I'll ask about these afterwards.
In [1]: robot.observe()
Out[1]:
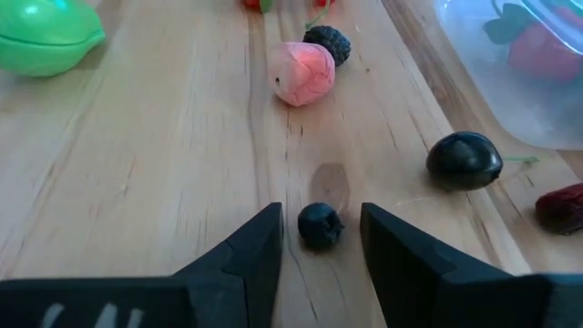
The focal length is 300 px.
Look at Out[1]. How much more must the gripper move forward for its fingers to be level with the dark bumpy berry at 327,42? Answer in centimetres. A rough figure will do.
7 centimetres
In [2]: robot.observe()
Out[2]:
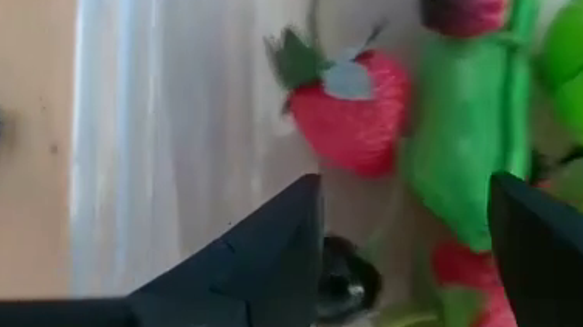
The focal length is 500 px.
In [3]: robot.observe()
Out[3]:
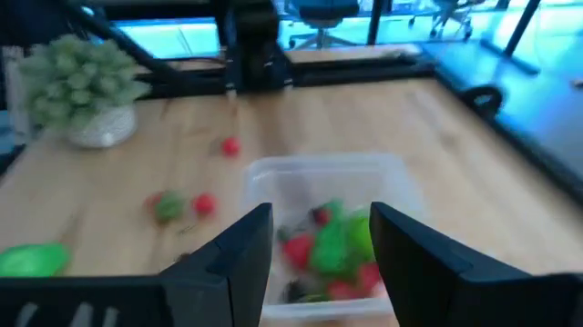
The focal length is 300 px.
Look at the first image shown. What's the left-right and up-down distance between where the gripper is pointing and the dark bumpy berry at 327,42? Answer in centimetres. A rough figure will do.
Right: 0 centimetres, up: 6 centimetres
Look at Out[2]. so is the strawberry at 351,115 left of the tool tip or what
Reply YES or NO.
YES
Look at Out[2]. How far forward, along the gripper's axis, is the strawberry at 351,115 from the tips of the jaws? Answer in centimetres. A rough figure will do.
2 centimetres
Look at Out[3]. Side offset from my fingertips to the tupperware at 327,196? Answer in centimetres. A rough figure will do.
Right: 3 centimetres
